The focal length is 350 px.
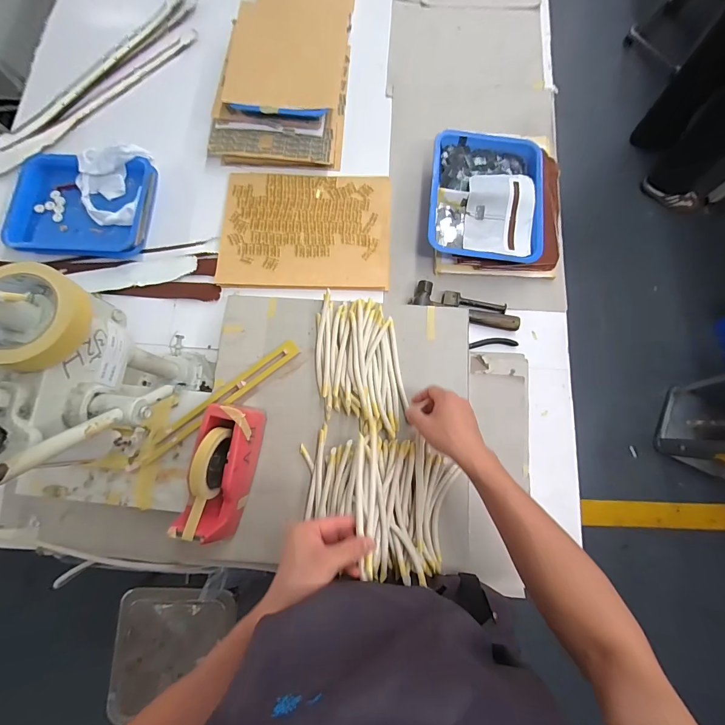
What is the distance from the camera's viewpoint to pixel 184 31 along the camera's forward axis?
83.1 centimetres

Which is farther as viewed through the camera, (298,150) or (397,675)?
(298,150)

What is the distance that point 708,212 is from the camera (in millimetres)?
1411

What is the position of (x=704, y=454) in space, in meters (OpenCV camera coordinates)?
(1.264, 0.340, 1.310)

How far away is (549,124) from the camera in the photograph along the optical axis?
0.763 meters

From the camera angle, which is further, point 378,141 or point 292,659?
point 378,141

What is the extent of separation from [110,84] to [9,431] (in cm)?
88.3

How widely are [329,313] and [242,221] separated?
0.983ft

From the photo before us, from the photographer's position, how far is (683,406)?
1301 millimetres

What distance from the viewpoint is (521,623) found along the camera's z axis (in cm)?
54.5

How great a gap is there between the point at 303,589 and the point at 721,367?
1.716m

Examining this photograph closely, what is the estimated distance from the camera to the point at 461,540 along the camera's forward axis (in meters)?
0.561

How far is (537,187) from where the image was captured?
68.3cm

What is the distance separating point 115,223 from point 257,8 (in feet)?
1.745

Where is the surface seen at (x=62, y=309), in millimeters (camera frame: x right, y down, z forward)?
(-299, -53, 353)

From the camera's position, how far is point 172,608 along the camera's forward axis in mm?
840

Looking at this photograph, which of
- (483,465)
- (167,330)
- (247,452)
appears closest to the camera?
(483,465)

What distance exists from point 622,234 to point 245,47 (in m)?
1.770

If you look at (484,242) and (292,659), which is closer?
(292,659)

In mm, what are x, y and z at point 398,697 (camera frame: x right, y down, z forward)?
(25, 240, 254)

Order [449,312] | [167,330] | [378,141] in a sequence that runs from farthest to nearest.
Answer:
[378,141] > [167,330] > [449,312]

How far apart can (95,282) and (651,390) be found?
1.736 meters

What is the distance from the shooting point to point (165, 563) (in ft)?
2.002
